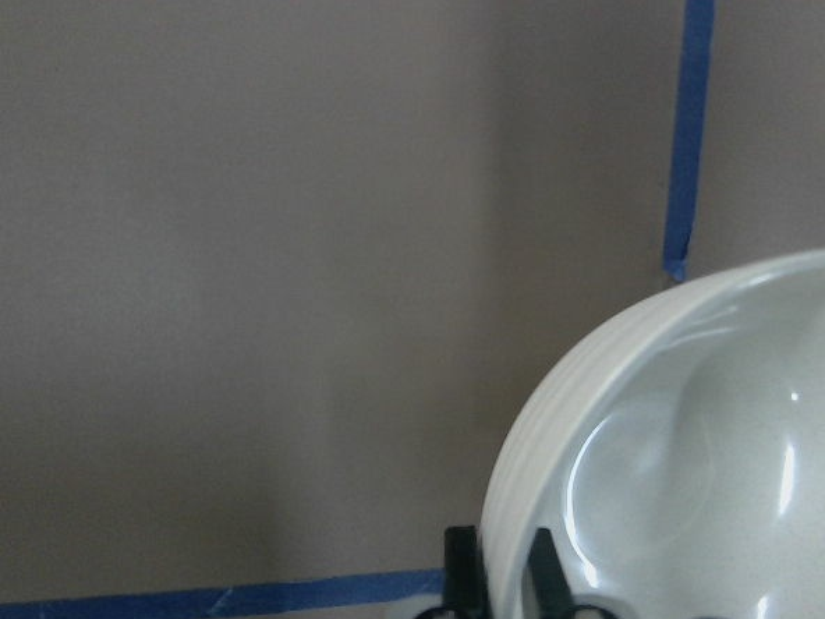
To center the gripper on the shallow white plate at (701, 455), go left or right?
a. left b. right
b
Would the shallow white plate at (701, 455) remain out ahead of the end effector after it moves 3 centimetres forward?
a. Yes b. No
a
